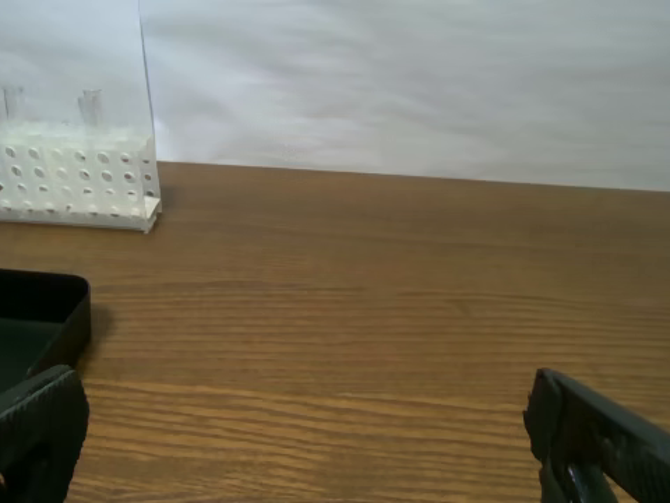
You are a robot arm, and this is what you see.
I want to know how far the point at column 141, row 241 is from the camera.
44.2 cm
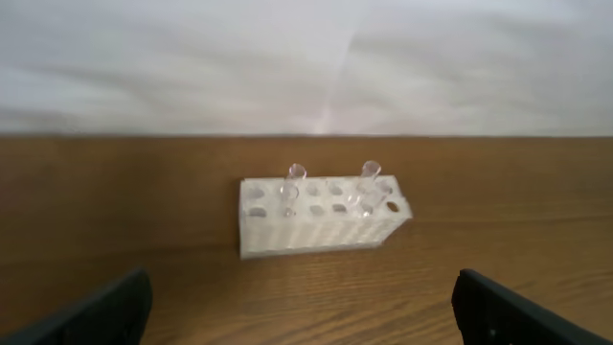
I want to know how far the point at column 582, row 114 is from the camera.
56.3 cm
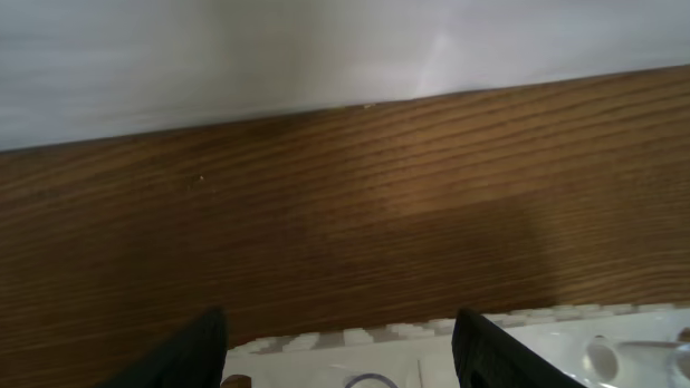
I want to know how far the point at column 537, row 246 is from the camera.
22.1 cm
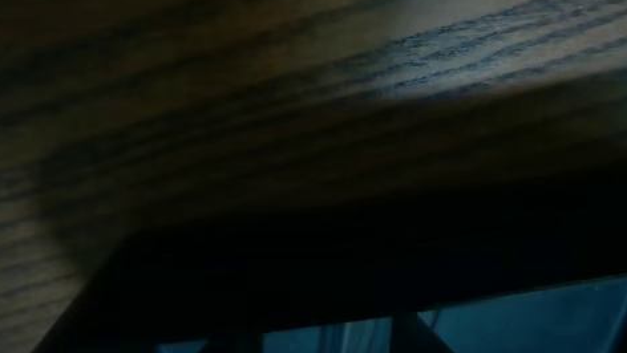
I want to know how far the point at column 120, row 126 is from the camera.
9.9 cm
